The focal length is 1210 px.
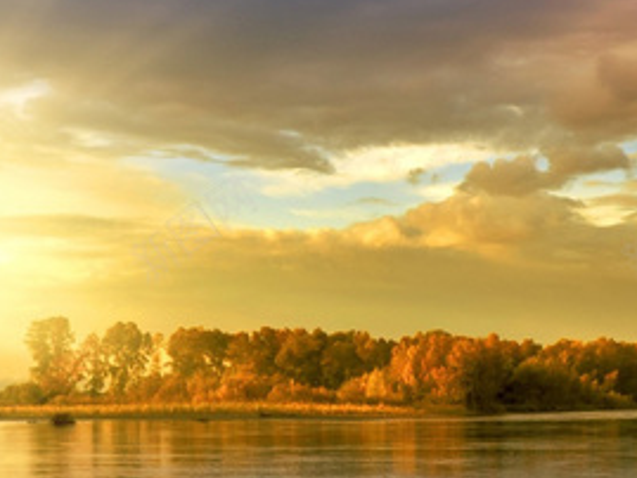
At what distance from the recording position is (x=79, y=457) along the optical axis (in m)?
59.7

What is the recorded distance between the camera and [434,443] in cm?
7807

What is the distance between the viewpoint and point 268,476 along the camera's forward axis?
46.3 metres

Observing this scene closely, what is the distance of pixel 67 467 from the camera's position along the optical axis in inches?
2048

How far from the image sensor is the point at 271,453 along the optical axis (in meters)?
64.6

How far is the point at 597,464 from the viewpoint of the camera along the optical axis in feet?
179

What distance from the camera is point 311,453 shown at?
2559 inches

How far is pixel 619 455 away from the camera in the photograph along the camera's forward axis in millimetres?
62899

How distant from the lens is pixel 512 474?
48146 mm
